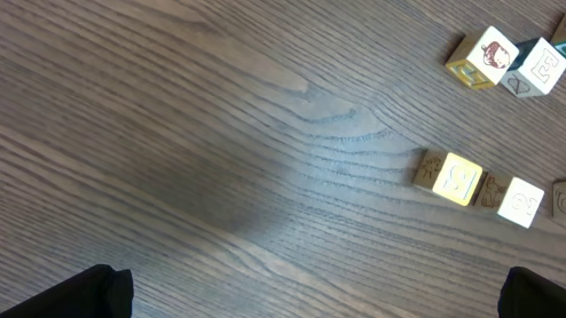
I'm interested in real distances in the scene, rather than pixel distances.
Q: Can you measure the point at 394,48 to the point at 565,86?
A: Best guess: 0.156 m.
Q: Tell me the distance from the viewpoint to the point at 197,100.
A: That's 0.261 m.
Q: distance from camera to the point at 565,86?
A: About 0.297 m.
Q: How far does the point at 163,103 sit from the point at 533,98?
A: About 0.290 m apart.
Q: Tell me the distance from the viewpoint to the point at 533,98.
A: The depth is 0.294 m.
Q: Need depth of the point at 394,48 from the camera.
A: About 0.276 m.
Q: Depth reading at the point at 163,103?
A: 0.258 m, roughly.
